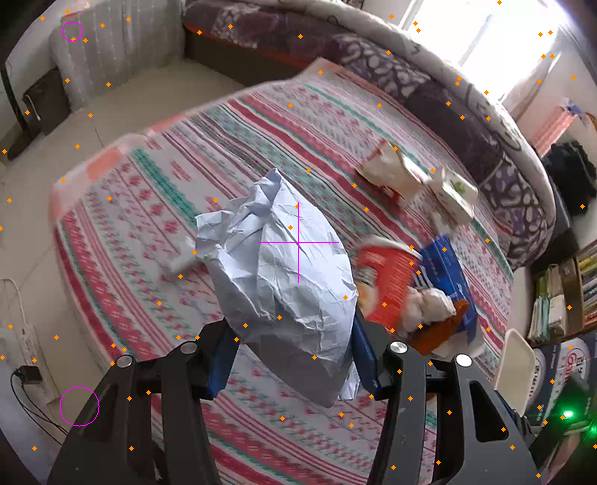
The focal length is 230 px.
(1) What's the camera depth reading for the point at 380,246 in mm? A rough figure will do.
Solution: 197
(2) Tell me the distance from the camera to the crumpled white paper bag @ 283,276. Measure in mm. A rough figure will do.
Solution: 79
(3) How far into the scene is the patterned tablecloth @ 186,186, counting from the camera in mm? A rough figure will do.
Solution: 222
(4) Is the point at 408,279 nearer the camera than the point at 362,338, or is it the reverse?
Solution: point at 362,338
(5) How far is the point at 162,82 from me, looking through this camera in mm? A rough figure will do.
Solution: 699
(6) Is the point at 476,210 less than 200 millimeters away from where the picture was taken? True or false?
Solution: False.
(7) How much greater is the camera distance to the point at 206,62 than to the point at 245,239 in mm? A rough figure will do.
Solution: 684
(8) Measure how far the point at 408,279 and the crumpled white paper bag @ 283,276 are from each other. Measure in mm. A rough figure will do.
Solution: 154
